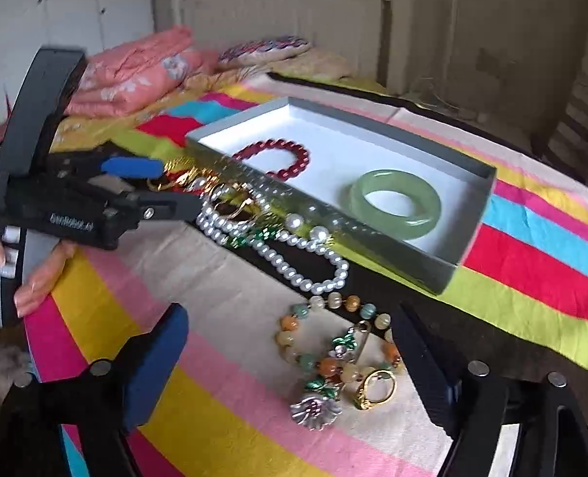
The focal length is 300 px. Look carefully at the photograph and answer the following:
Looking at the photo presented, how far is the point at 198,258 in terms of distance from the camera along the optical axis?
21.3 centimetres

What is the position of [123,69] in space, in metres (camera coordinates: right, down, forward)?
(-0.636, -0.624, 0.859)

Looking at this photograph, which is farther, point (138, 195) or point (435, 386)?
point (138, 195)

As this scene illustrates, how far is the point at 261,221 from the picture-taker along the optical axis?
0.232m

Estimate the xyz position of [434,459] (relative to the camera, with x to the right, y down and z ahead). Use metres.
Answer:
(0.072, 0.113, 0.110)

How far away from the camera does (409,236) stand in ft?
0.702

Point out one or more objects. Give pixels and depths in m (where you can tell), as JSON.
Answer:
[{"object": "dark red bead bracelet", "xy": [276, 157]}, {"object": "green jade bangle", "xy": [395, 203]}, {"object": "folded pink quilt", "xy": [132, 73], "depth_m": 0.887}, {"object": "grey box", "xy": [473, 219]}, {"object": "flower charm", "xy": [316, 411], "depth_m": 0.127}]

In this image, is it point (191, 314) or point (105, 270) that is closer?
point (191, 314)

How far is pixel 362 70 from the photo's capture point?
1.070m

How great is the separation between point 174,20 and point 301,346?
2.129 meters

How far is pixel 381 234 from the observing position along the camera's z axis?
187 mm

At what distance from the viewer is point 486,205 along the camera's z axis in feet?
0.672

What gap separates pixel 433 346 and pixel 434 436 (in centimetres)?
8.8

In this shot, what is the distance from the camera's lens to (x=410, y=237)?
0.215m

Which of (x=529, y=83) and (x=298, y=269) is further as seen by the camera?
(x=529, y=83)

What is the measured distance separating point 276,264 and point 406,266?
0.087 metres

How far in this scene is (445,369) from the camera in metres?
0.069

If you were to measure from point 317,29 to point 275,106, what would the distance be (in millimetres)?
999
